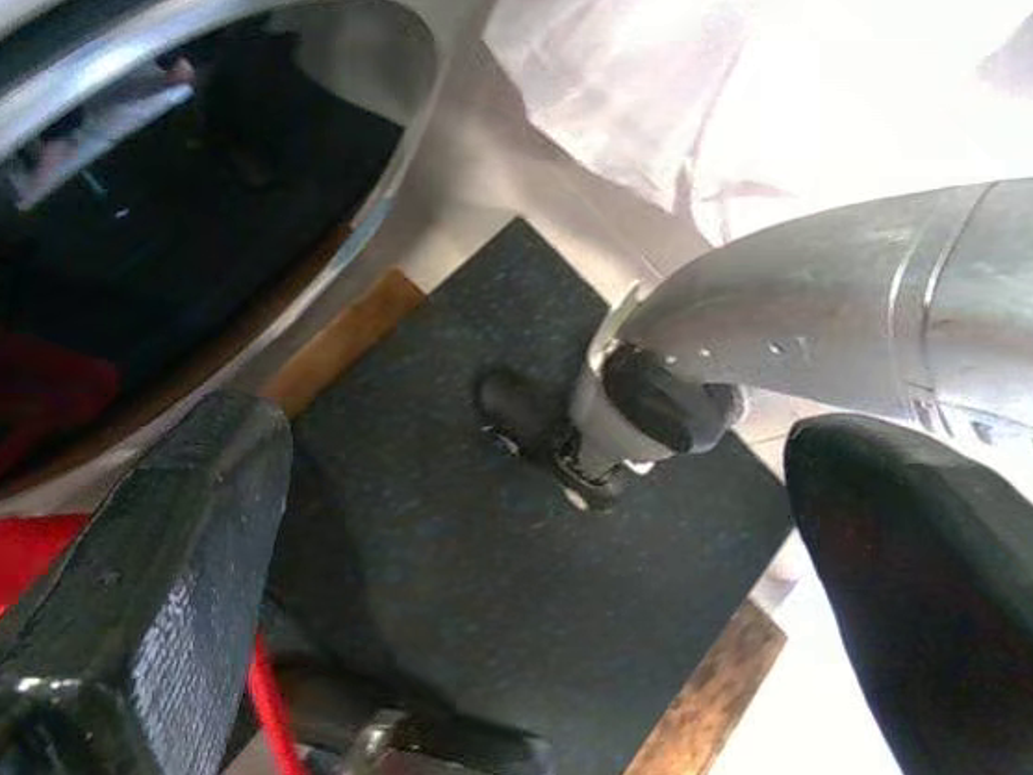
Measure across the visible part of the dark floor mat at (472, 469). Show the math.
Physical span: about 47.3 cm
Endpoints: (343, 377), (713, 641)
Apparent span = sqrt((713 - 343)^2 + (641 - 377)^2) = 455 px
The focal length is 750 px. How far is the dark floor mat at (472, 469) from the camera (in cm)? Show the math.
Depth = focal length * physical span / apparent span = 750 * 47.3 / 455 = 78.0 cm
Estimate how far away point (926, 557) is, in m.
0.07
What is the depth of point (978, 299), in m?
0.23
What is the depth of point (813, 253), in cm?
29.5
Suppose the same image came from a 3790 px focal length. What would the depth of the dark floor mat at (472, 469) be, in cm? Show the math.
Depth = focal length * physical span / apparent span = 3790 * 47.3 / 455 = 394.0 cm
